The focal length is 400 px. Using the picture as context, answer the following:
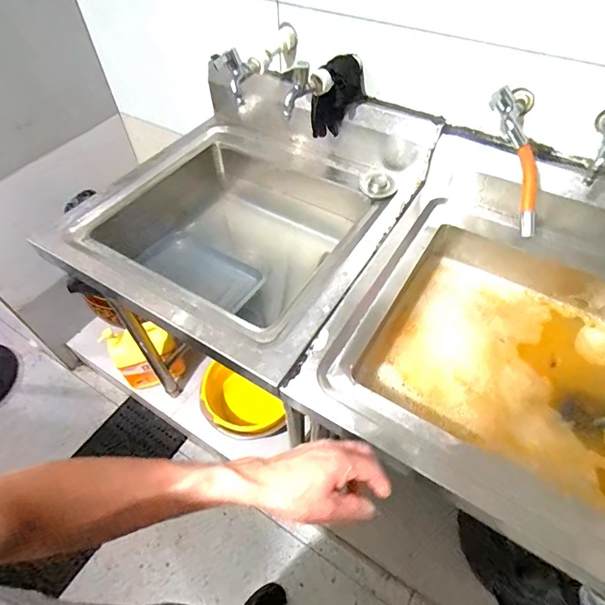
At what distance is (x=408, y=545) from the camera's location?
3.955 ft

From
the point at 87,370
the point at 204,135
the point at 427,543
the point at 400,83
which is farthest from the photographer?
the point at 87,370

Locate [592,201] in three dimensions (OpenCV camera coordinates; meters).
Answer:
(0.524, -0.183, 0.714)

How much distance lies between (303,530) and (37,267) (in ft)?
3.972

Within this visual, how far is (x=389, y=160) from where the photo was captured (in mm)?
924

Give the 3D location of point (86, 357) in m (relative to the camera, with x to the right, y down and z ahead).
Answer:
(-0.850, 0.217, 1.560)

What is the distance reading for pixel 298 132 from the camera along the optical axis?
3.461ft

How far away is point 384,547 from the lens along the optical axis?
1217mm

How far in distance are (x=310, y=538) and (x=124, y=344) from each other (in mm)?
841

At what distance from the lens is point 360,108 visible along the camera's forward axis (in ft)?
2.792

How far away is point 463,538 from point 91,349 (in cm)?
140.7

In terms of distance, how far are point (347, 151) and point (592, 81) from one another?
19.38 inches

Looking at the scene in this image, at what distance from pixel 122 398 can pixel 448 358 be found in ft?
4.255

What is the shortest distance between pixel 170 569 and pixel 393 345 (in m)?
1.064

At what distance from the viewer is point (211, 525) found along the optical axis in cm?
128.3

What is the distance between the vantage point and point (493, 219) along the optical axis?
2.637 feet

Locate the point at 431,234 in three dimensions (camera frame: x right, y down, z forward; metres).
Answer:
(0.256, -0.136, 0.787)

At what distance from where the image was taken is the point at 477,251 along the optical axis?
0.839m

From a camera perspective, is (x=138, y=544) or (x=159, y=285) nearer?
(x=159, y=285)

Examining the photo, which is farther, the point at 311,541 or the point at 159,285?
the point at 311,541

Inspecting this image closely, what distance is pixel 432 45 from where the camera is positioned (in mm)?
867

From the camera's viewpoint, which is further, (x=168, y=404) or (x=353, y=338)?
(x=168, y=404)

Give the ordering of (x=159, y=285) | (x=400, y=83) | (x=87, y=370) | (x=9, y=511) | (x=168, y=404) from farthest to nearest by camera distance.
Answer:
(x=87, y=370)
(x=168, y=404)
(x=400, y=83)
(x=159, y=285)
(x=9, y=511)
